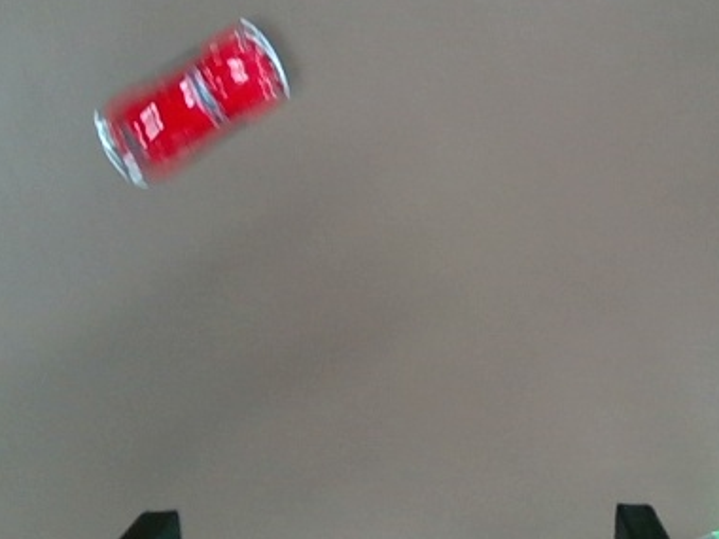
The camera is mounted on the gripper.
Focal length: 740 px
**Question:** Can you tell how far the red beetle toy is from the camera?
Options: 0.815 meters | 0.236 meters | 0.438 meters | 1.515 meters
**Answer:** 0.438 meters

**Question:** gripper aperture needed for the red beetle toy?
Options: 0.080 meters | 0.025 meters | 0.014 meters | 0.044 meters
**Answer:** 0.044 meters

**Question:** Can you estimate how long the red beetle toy is?
Options: 0.081 meters | 0.054 meters | 0.122 meters
**Answer:** 0.122 meters

